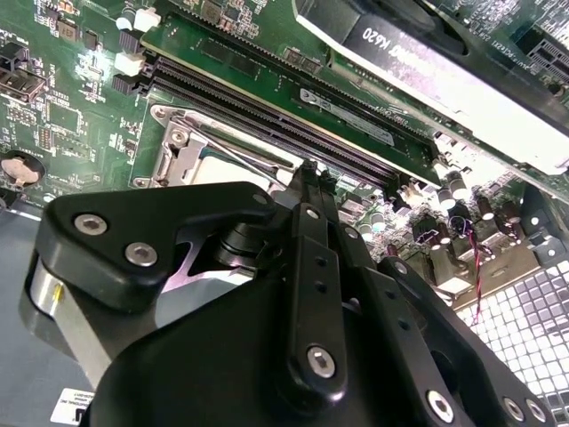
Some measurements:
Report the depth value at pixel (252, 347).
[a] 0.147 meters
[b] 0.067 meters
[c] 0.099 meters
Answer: [b] 0.067 meters
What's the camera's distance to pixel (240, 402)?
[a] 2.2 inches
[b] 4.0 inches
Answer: [a] 2.2 inches
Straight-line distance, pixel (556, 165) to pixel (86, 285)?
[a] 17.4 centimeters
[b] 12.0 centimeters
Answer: [b] 12.0 centimeters
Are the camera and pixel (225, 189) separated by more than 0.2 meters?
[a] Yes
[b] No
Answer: [b] No
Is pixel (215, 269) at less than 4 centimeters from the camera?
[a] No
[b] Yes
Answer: [a] No
